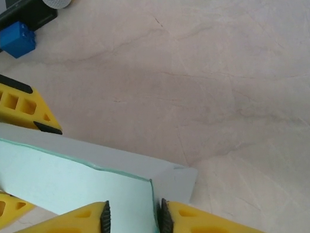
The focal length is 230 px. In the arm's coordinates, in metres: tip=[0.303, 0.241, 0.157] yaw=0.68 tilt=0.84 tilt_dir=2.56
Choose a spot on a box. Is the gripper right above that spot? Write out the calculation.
Box: pixel (64, 181)
Going straight down, the gripper lands at: (150, 212)
Gap right in the image ≈ -0.049 m
Gap up in the image ≈ 0.016 m
Image right, in the arm's axes = (cos(yaw), sin(yaw)) = (cos(0.68), sin(0.68)) = (0.778, 0.629)
Image up, in the arm's axes = (-sin(yaw), cos(yaw)) = (-0.629, 0.778)
Move = gap right * image right + gap up * image up = -0.049 * (0.778, 0.629) + 0.016 * (-0.629, 0.778) = (-0.048, -0.018) m
New position = tip + move = (0.303, 0.241) + (-0.048, -0.018) = (0.255, 0.223) m
Distance to move = sqrt((-0.048)^2 + (-0.018)^2) = 0.051 m
Lined up (within 0.02 m)? 0.051 >= 0.02, so no
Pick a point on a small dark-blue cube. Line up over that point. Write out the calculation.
Small dark-blue cube: pixel (17, 38)
Going straight down, the gripper lands at: (150, 212)
Gap right in the image ≈ -0.212 m
Gap up in the image ≈ 0.234 m
Image right, in the arm's axes = (cos(yaw), sin(yaw)) = (cos(0.68), sin(0.68)) = (0.778, 0.629)
Image up, in the arm's axes = (-sin(yaw), cos(yaw)) = (-0.629, 0.778)
Move = gap right * image right + gap up * image up = -0.212 * (0.778, 0.629) + 0.234 * (-0.629, 0.778) = (-0.312, 0.049) m
New position = tip + move = (0.303, 0.241) + (-0.312, 0.049) = (-0.009, 0.290) m
Distance to move = sqrt((-0.312)^2 + 0.049^2) = 0.316 m
Already lined up (within 0.02 m)? 0.316 >= 0.02, so no
